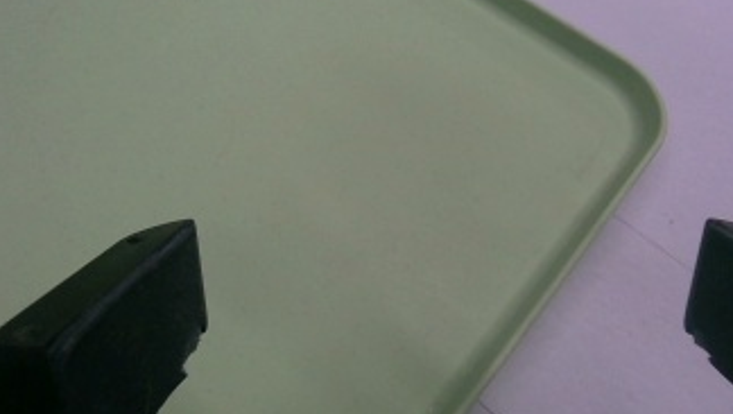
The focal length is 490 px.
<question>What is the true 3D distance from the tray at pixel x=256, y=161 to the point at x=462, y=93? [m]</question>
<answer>About 0.09 m.</answer>
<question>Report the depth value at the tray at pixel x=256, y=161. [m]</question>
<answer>Its depth is about 0.20 m.</answer>
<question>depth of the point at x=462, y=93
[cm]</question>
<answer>I'd say 21 cm.</answer>
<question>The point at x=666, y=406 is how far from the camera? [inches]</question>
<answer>About 6 in from the camera.</answer>
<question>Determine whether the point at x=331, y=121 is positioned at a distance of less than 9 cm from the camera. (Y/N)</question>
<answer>N</answer>
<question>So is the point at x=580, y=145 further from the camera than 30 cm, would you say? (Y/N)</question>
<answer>N</answer>
